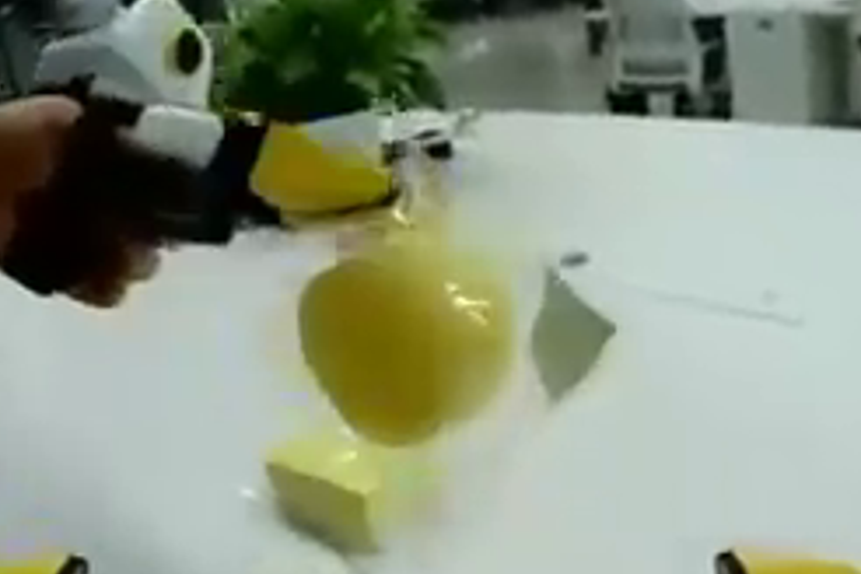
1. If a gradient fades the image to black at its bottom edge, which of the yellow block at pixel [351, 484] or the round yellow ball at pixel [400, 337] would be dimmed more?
the yellow block
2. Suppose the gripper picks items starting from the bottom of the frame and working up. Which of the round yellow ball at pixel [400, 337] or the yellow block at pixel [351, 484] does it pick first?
the yellow block
